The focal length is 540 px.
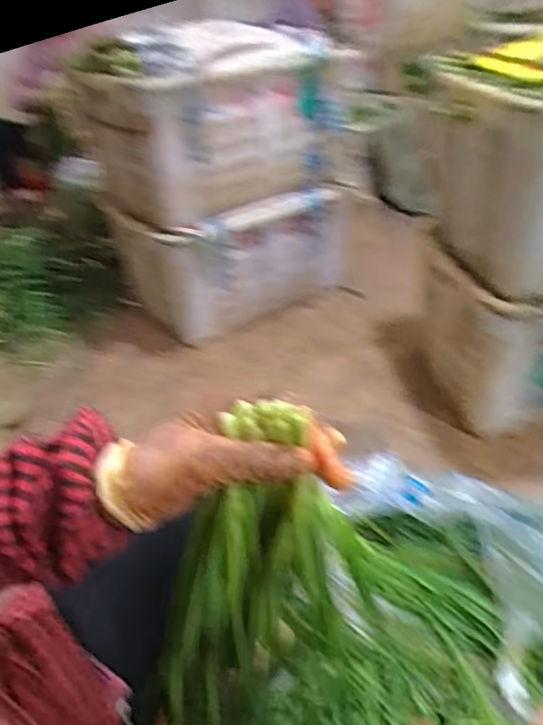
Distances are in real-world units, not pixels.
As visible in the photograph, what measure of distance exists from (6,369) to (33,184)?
1278mm

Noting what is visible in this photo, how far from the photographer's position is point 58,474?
12.44 inches

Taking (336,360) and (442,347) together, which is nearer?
(442,347)

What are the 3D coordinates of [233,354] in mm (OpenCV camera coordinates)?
(-114, -24, 1609)

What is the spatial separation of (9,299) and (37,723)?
1574 millimetres

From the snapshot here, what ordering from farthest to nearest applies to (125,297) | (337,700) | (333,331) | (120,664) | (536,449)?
1. (125,297)
2. (333,331)
3. (536,449)
4. (337,700)
5. (120,664)

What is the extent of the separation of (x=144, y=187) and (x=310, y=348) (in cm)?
64.4

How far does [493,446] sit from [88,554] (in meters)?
1.084

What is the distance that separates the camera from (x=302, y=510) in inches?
13.79

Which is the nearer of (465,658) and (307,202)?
(465,658)

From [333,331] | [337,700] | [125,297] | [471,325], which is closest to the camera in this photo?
[337,700]

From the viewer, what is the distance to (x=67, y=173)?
1960 millimetres

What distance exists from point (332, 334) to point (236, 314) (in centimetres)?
31.2

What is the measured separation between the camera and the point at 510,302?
3.307 feet

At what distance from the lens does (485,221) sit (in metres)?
1.054

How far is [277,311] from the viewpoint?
165.8 centimetres

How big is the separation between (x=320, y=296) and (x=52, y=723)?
5.135ft

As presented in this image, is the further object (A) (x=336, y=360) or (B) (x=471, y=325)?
(A) (x=336, y=360)

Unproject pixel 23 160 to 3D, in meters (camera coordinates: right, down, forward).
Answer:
(-1.133, -0.923, 2.456)

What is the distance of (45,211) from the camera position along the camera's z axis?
2.404 metres

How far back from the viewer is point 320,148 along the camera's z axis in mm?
1398

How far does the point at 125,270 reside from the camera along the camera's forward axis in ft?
6.359

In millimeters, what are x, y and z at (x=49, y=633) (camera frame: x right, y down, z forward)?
(-185, 226, 448)
